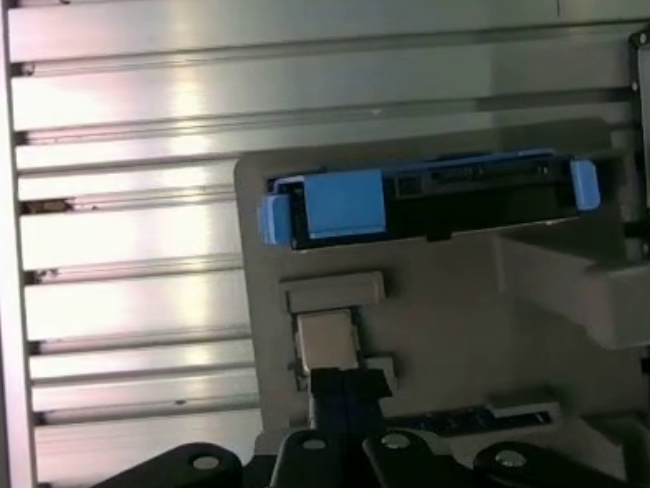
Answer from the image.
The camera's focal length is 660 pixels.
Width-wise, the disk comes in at 2.7 cm.
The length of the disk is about 11.1 cm.
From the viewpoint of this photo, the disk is 22.4 cm away.
